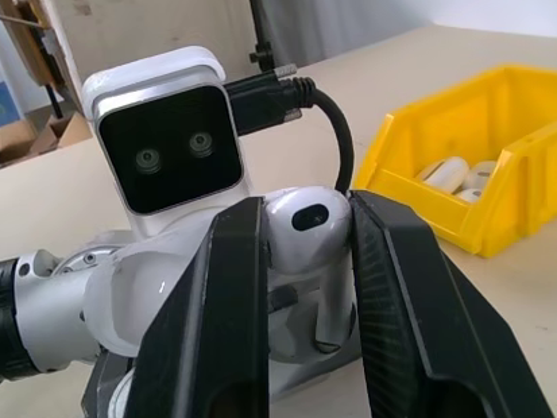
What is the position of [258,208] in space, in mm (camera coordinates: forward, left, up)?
(91, 3, 0)

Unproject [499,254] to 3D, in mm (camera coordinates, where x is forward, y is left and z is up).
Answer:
(353, -146, -30)

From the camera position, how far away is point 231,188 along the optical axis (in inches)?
7.35

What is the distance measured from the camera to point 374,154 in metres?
0.41

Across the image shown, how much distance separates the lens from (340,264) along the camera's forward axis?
10.0cm

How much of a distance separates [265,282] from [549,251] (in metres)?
0.34

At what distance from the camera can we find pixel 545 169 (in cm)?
34.2

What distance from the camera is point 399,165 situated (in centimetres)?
42.3

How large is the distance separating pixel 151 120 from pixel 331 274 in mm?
89

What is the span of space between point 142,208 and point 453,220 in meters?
0.22

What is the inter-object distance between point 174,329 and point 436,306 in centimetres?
3.2

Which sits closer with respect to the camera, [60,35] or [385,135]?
[385,135]

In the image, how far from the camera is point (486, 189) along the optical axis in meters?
0.33

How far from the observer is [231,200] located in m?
0.19

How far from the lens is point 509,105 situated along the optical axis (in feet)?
1.52

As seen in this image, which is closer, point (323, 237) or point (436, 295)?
point (436, 295)

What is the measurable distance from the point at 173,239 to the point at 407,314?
106 millimetres

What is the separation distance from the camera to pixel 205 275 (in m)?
0.07

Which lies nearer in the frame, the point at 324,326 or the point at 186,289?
the point at 186,289

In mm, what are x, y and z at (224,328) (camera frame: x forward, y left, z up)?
(64, 6, -14)

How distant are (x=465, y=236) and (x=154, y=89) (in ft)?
0.77

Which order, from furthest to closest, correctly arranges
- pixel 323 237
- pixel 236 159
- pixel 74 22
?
1. pixel 74 22
2. pixel 236 159
3. pixel 323 237

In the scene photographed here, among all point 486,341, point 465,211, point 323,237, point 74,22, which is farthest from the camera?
point 74,22
